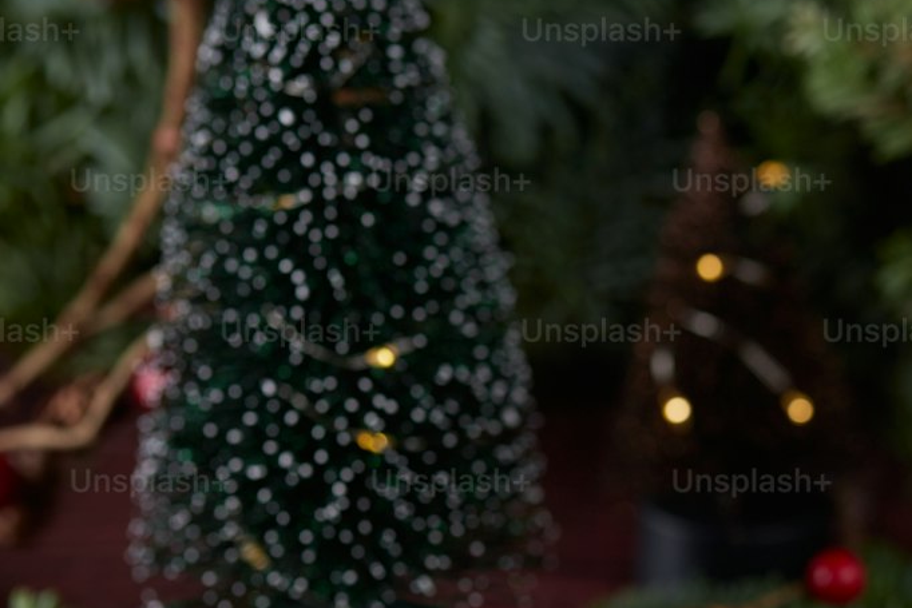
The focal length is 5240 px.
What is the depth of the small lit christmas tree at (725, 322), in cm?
120.8
